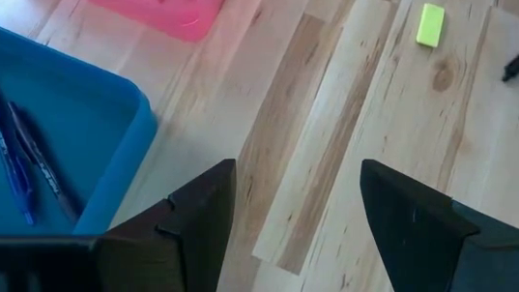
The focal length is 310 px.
(1) Which side of centre, right or left, is the only one the green eraser is absent from?
Solution: left
(2) Would cropping away the right half of this picture keep the green eraser in view?
Solution: no
